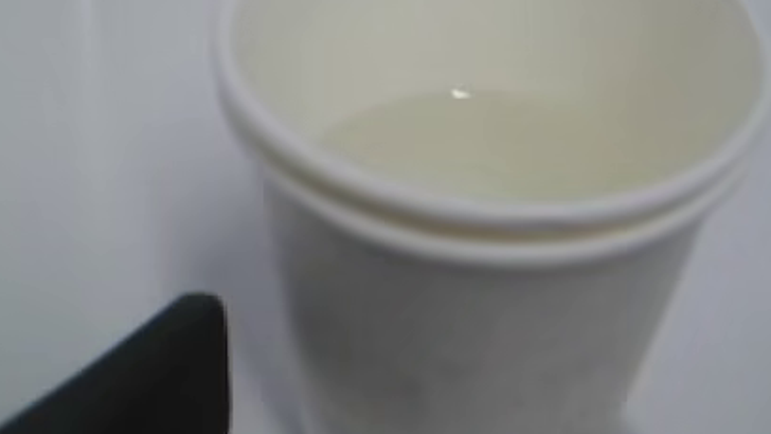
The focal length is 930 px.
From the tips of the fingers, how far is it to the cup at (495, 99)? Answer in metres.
0.049
